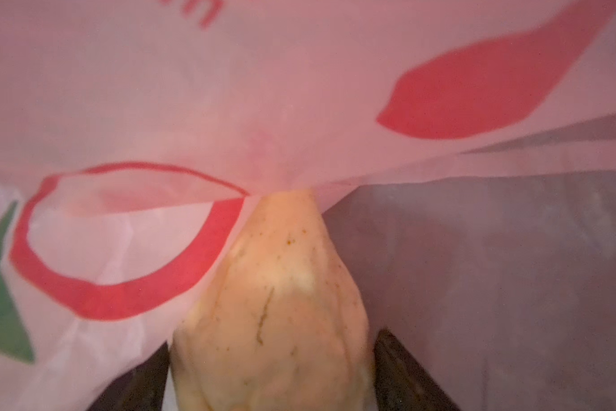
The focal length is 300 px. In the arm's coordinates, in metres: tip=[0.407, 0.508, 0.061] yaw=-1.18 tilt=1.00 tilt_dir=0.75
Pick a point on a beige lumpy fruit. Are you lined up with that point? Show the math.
Beige lumpy fruit: pixel (275, 281)
Going straight down, the gripper lands at: (264, 351)
Error right in the image ≈ 0.013 m
Error up in the image ≈ 0.016 m
Image right, in the arm's axes = (cos(yaw), sin(yaw)) = (cos(-1.18), sin(-1.18)) = (0.381, -0.925)
Image up, in the arm's axes = (-sin(yaw), cos(yaw)) = (0.925, 0.381)
Move = error right × image right + error up × image up = 0.013 × (0.381, -0.925) + 0.016 × (0.925, 0.381) = (0.020, -0.006) m
Target = tip + move = (0.407, 0.508) + (0.020, -0.006) = (0.427, 0.502) m
Length of the move = √(0.020² + (-0.006)²) = 0.021 m
Lined up (within 0.02 m)? 0.021 ≥ 0.02, so no
